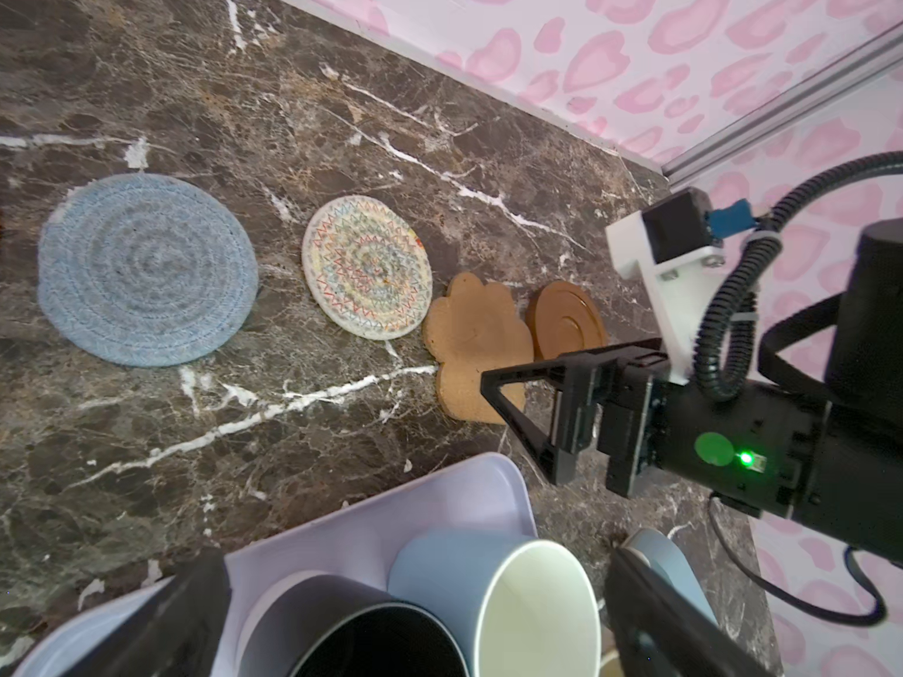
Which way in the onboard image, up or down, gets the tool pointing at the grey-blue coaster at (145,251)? Up.
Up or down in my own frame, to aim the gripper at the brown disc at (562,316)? Down.
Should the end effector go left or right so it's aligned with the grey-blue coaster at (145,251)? Left.
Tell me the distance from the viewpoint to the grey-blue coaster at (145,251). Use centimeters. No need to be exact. Approximately 22 cm.
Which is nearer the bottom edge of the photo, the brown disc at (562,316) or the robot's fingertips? The robot's fingertips.
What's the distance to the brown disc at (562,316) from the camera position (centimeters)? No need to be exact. Approximately 39 cm.
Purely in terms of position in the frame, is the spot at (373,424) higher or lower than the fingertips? Higher.
